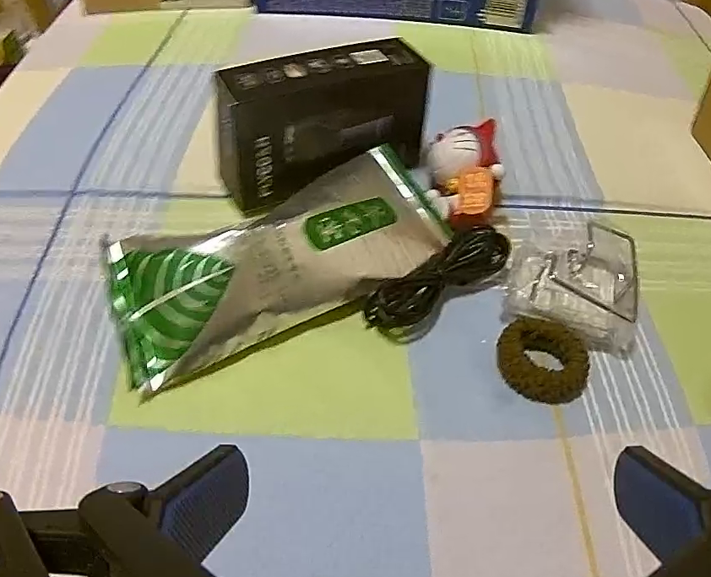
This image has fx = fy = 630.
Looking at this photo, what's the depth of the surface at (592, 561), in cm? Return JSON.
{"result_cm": 24.2}
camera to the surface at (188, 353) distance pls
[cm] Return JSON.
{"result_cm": 29.8}
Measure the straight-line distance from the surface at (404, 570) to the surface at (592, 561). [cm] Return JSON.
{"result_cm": 8.2}
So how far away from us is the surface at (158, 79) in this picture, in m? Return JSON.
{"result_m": 0.496}
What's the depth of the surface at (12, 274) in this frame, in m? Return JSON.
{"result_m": 0.346}
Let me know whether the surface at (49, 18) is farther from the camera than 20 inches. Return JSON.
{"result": true}
